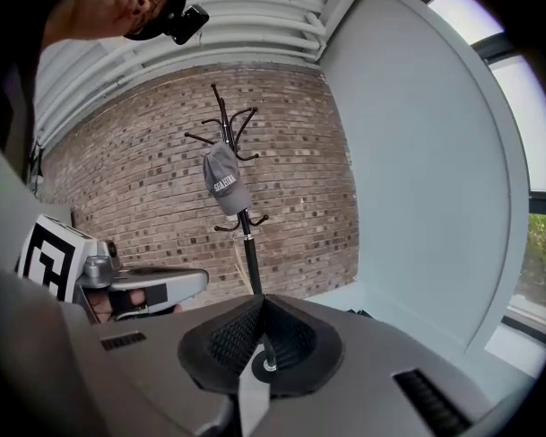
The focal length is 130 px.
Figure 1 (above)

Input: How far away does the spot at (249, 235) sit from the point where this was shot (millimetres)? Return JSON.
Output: {"estimate_mm": 628}
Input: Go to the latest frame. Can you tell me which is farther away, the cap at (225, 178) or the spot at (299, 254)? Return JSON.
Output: {"estimate": "spot at (299, 254)"}
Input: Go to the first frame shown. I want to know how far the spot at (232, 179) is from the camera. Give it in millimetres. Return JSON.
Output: {"estimate_mm": 461}
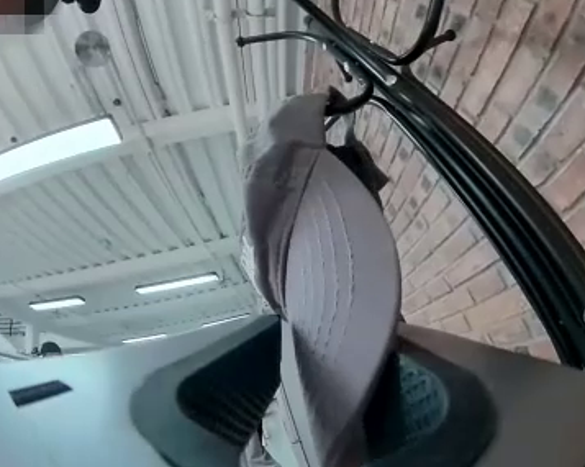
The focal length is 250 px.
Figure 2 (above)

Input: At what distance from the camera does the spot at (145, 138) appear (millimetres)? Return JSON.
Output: {"estimate_mm": 1560}
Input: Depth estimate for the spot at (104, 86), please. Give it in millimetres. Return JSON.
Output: {"estimate_mm": 1290}
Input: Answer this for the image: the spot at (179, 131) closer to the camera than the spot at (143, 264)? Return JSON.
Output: {"estimate": true}
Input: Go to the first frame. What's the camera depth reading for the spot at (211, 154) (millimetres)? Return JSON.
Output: {"estimate_mm": 423}
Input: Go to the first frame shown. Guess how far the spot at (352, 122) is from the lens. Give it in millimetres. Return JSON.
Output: {"estimate_mm": 951}
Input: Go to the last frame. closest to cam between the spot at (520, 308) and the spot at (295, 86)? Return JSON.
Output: {"estimate": "spot at (520, 308)"}
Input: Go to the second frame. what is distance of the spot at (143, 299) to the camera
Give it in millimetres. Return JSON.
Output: {"estimate_mm": 4252}
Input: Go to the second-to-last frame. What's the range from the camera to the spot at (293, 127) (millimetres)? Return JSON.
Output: {"estimate_mm": 962}
